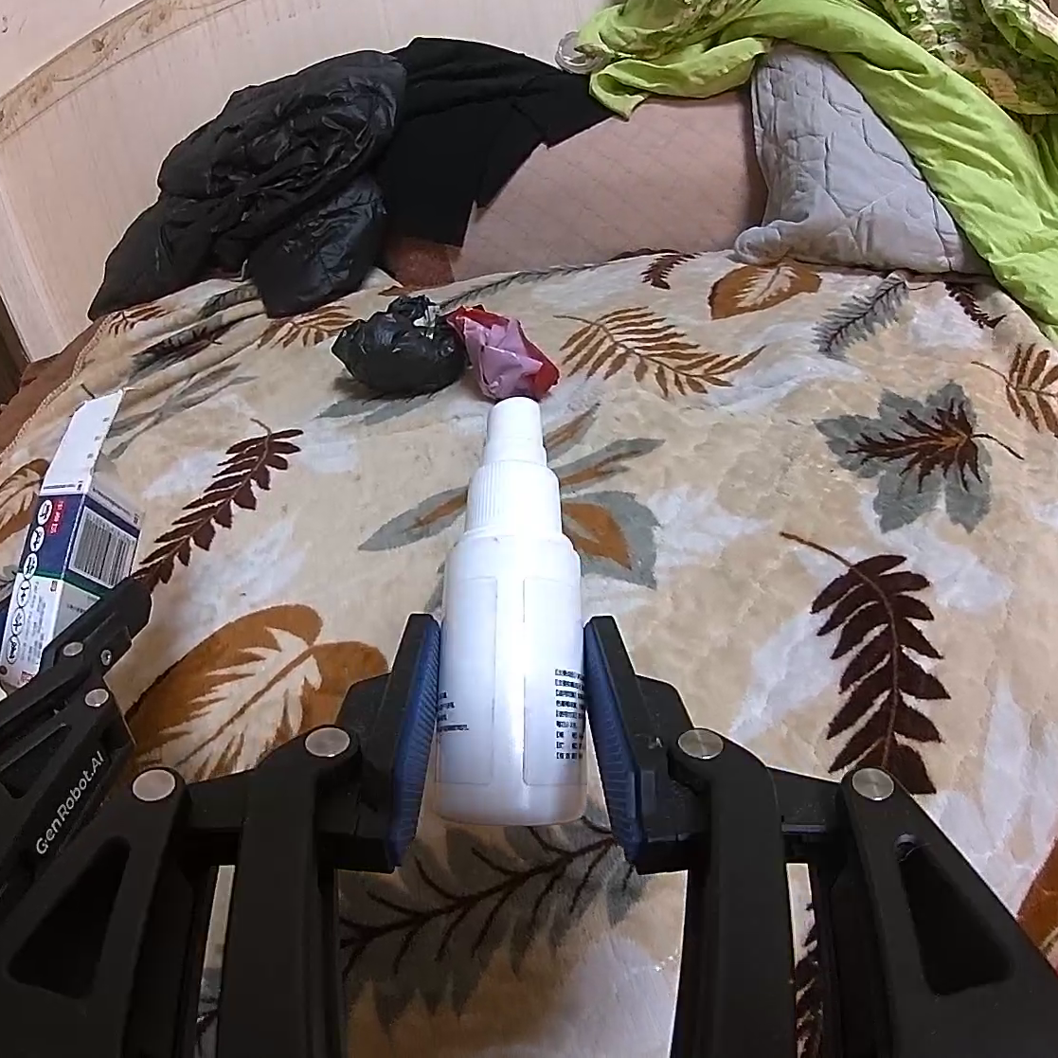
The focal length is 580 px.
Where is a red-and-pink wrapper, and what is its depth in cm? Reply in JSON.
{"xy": [508, 357], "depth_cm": 35.7}
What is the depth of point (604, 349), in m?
0.431
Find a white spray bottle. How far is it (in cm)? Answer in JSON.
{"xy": [511, 631], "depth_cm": 10.8}
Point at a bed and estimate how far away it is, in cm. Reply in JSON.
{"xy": [847, 490], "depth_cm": 27.3}
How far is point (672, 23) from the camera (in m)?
0.527
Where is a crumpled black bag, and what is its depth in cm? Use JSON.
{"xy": [403, 352], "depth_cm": 39.7}
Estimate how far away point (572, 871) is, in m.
0.157
